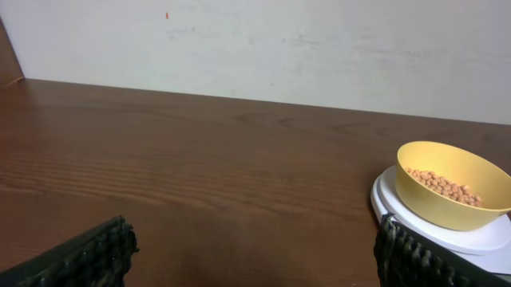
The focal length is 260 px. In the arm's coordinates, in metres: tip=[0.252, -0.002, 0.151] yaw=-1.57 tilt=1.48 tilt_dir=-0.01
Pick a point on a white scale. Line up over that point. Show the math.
White scale: at (481, 245)
Spot straight below the gripper: below the picture
Gap right in the picture ≈ 0.242 m
Gap up in the picture ≈ 0.106 m
Picture right, in the arm's axes = (cos(yaw), sin(yaw)) = (cos(-1.57), sin(-1.57)) = (0.001, -1.000)
Picture up, in the arm's axes = (-sin(yaw), cos(yaw)) = (1.000, 0.001)
Move = gap right × picture right + gap up × picture up = 0.242 × (0.001, -1.000) + 0.106 × (1.000, 0.001) = (0.106, -0.242) m
Target = tip + move = (0.252, -0.002) + (0.106, -0.242) = (0.358, -0.244) m
Length of the move = √(0.106² + (-0.242)²) = 0.264 m
Lined up to begin with (within 0.02 m)? 0.264 ≥ 0.02, so no
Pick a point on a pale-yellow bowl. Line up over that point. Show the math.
Pale-yellow bowl: at (457, 164)
Spot straight below the gripper: below the picture
Gap right in the picture ≈ 0.262 m
Gap up in the picture ≈ 0.200 m
Picture right, in the arm's axes = (cos(yaw), sin(yaw)) = (cos(-1.57), sin(-1.57)) = (0.001, -1.000)
Picture up, in the arm's axes = (-sin(yaw), cos(yaw)) = (1.000, 0.001)
Move = gap right × picture right + gap up × picture up = 0.262 × (0.001, -1.000) + 0.200 × (1.000, 0.001) = (0.200, -0.262) m
Target = tip + move = (0.252, -0.002) + (0.200, -0.262) = (0.452, -0.264) m
Length of the move = √(0.200² + (-0.262)²) = 0.330 m
Lined up to begin with (within 0.02 m)? 0.330 ≥ 0.02, so no
